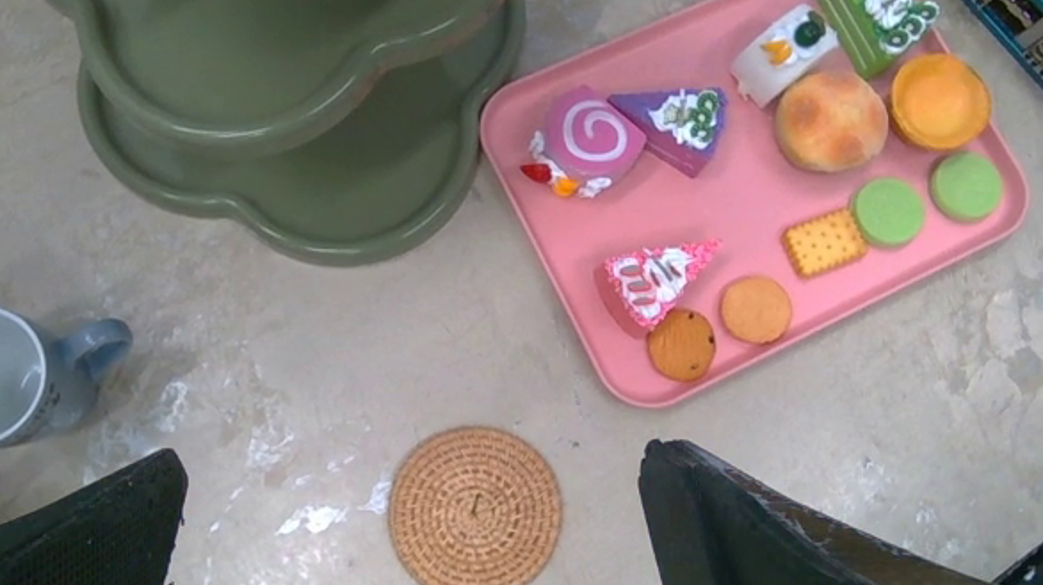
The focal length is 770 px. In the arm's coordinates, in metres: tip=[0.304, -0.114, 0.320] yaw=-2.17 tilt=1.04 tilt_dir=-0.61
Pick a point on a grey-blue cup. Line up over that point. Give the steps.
Grey-blue cup: at (0, 379)
Going straight down, the gripper lands at: (436, 478)
Error right in the image ≈ -0.241 m
Error up in the image ≈ 0.051 m
Image right, in the arm's axes = (cos(yaw), sin(yaw)) = (cos(-2.17), sin(-2.17)) = (-0.564, -0.826)
Image up, in the arm's axes = (-sin(yaw), cos(yaw)) = (0.826, -0.564)
Move = error right * image right + error up * image up = -0.241 * (-0.564, -0.826) + 0.051 * (0.826, -0.564) = (0.178, 0.170) m
Target = tip + move = (0.304, -0.114) + (0.178, 0.170) = (0.482, 0.056) m
Distance to move = sqrt(0.178^2 + 0.170^2) = 0.246 m
Lined up already (within 0.02 m)? 0.246 >= 0.02, so no
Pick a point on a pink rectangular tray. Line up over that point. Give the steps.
Pink rectangular tray: at (750, 196)
Going straight down, the gripper lands at: (436, 478)
Error right in the image ≈ 0.197 m
Error up in the image ≈ 0.177 m
Image right, in the arm's axes = (cos(yaw), sin(yaw)) = (cos(-2.17), sin(-2.17)) = (-0.564, -0.826)
Image up, in the arm's axes = (-sin(yaw), cos(yaw)) = (0.826, -0.564)
Move = error right * image right + error up * image up = 0.197 * (-0.564, -0.826) + 0.177 * (0.826, -0.564) = (0.035, -0.263) m
Target = tip + move = (0.304, -0.114) + (0.035, -0.263) = (0.339, -0.377) m
Distance to move = sqrt(0.035^2 + (-0.263)^2) = 0.265 m
Lined up already (within 0.02 m)? 0.265 >= 0.02, so no
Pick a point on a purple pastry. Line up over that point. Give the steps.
Purple pastry: at (682, 116)
Going straight down, the gripper lands at: (436, 478)
Error right in the image ≈ 0.142 m
Error up in the image ≈ 0.210 m
Image right, in the arm's axes = (cos(yaw), sin(yaw)) = (cos(-2.17), sin(-2.17)) = (-0.564, -0.826)
Image up, in the arm's axes = (-sin(yaw), cos(yaw)) = (0.826, -0.564)
Move = error right * image right + error up * image up = 0.142 * (-0.564, -0.826) + 0.210 * (0.826, -0.564) = (0.093, -0.236) m
Target = tip + move = (0.304, -0.114) + (0.093, -0.236) = (0.397, -0.350) m
Distance to move = sqrt(0.093^2 + (-0.236)^2) = 0.254 m
Lined up already (within 0.02 m)? 0.254 >= 0.02, so no
